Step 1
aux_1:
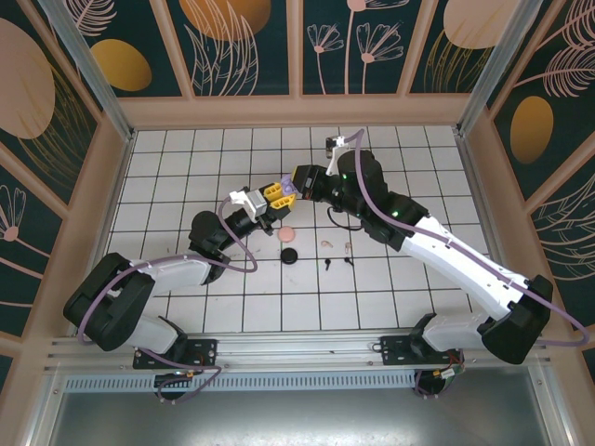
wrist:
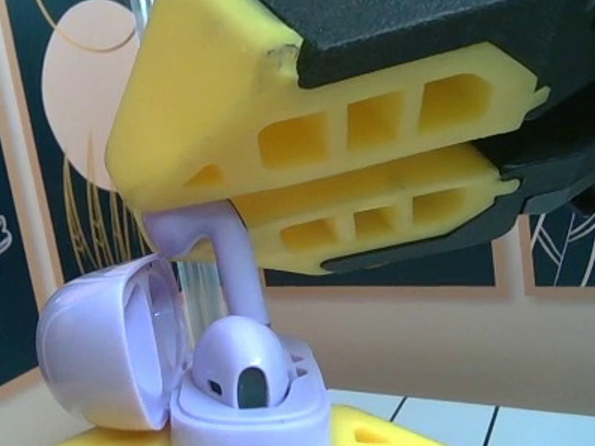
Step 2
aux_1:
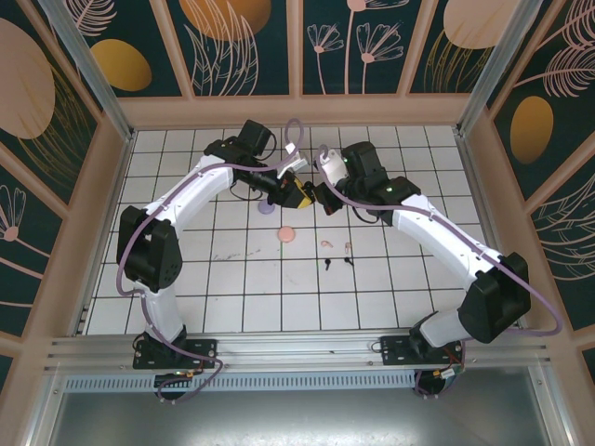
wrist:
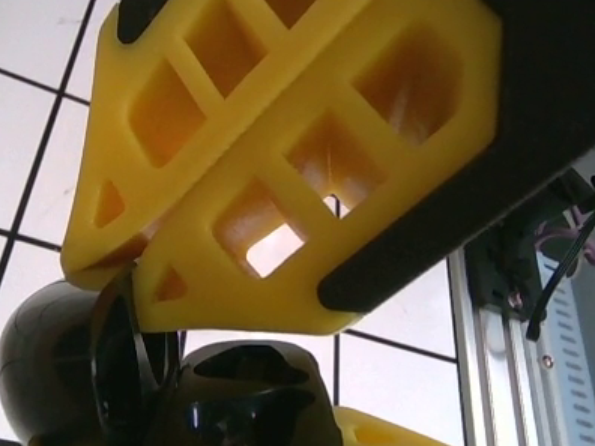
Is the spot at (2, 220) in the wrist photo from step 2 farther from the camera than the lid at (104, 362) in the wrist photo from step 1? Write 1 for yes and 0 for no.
1

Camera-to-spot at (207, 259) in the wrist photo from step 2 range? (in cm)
7.3

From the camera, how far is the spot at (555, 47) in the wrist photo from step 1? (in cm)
8.1

